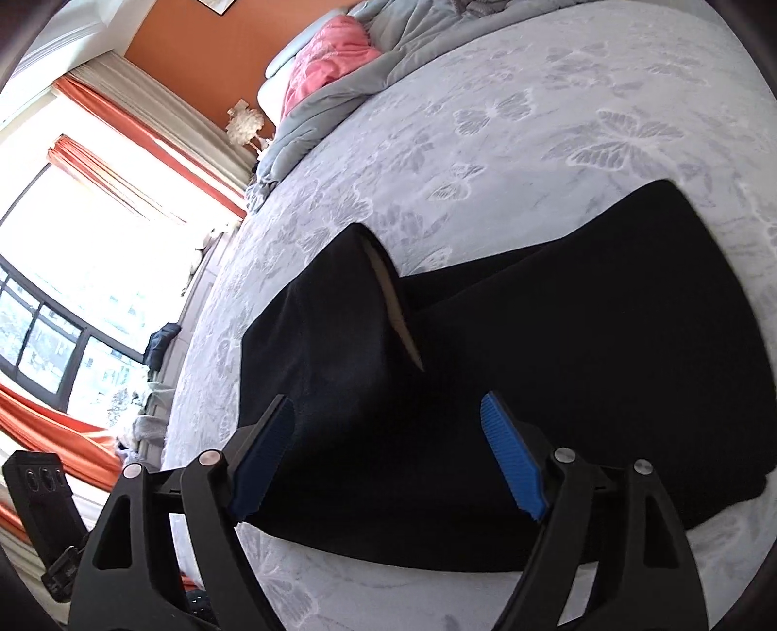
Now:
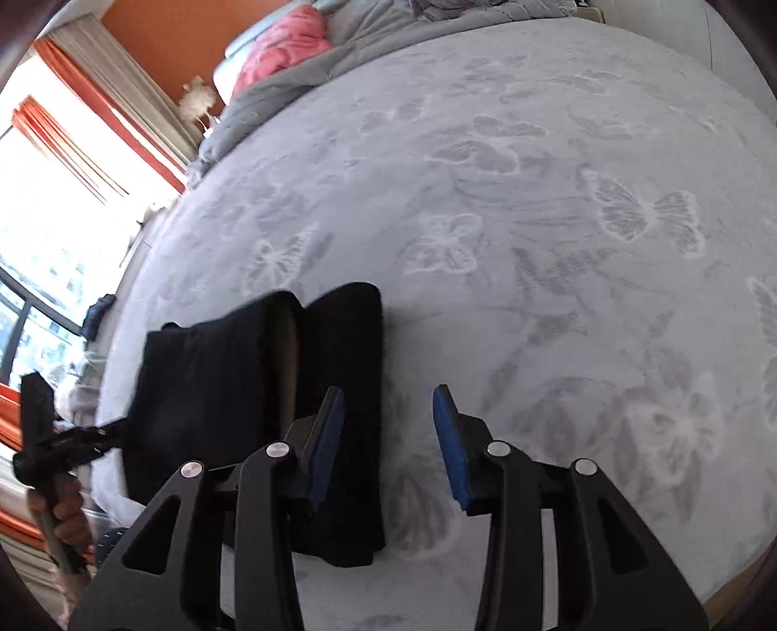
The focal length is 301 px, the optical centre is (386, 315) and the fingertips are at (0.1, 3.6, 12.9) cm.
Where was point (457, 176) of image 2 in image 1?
[621, 186]
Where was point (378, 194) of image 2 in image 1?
[526, 210]
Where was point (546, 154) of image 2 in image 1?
[698, 160]
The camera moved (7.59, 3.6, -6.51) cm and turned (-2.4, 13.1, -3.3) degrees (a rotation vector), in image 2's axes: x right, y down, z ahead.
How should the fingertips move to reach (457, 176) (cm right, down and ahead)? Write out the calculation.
In image 1: (621, 186)
Lens distortion: too large to triangulate
Depth ≈ 25.7 cm
Right of the camera ≈ 6.7 cm
Down from the camera ≈ -13.1 cm
From the fingertips = (right, down, depth) − fingertips = (6.7, -13.1, 25.7) − (0.1, 3.6, 12.9) = (6.6, -16.7, 12.8) cm
Would closing now pinch that exact spot? no
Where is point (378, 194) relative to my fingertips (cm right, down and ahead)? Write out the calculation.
In image 1: (526, 210)
Lens distortion: too large to triangulate
Depth ≈ 29.3 cm
Right of the camera ≈ -0.8 cm
Down from the camera ≈ -12.4 cm
From the fingertips = (right, down, depth) − fingertips = (-0.8, -12.4, 29.3) − (0.1, 3.6, 12.9) = (-0.9, -16.0, 16.4) cm
Would closing now pinch that exact spot? no
